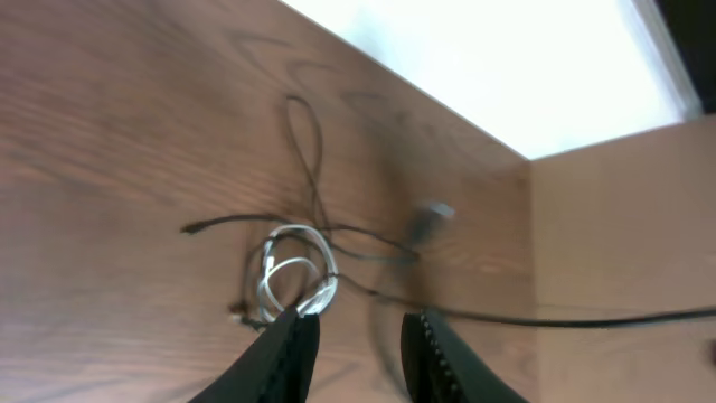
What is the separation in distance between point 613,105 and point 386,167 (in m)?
0.535

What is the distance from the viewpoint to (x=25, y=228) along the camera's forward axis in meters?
0.330

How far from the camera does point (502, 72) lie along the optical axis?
69.6 cm

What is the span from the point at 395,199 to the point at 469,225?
238mm

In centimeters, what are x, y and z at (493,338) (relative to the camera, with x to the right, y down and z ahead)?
(29.9, 30.6, 81.1)

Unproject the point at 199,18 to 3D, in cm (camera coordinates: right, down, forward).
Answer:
(-21.0, -23.9, 47.0)

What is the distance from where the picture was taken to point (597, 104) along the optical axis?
2.555 ft

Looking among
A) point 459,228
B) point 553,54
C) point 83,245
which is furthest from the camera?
point 459,228

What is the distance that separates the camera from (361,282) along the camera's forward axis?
58.3 cm

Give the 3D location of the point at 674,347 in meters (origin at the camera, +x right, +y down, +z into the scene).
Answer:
(0.647, 0.301, 0.743)

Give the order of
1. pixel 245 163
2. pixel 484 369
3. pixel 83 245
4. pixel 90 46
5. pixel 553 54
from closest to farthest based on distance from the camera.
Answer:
pixel 484 369, pixel 83 245, pixel 90 46, pixel 245 163, pixel 553 54

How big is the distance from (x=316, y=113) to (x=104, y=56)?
278mm

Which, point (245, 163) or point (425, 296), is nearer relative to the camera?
point (245, 163)

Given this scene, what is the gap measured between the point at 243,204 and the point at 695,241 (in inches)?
35.41

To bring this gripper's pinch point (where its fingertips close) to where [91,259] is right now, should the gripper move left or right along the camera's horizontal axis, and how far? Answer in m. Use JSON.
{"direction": "left", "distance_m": 0.267}

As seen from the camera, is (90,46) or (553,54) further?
(553,54)

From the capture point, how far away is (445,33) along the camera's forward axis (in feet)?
1.994

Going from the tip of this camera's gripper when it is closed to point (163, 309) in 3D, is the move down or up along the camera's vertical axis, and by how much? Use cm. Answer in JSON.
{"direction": "down", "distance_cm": 8.4}

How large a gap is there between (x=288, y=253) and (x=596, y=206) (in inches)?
31.58

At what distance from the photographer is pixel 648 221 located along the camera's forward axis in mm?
818

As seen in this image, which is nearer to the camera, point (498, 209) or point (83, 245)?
point (83, 245)

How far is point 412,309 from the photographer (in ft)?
2.135

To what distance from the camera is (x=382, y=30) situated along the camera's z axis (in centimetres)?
61.1

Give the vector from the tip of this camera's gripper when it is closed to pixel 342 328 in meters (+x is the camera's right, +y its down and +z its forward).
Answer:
(-0.026, 0.157, 0.451)

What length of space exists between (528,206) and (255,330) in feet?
2.769

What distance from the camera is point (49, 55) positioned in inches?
14.22

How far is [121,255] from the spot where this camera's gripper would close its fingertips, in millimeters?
375
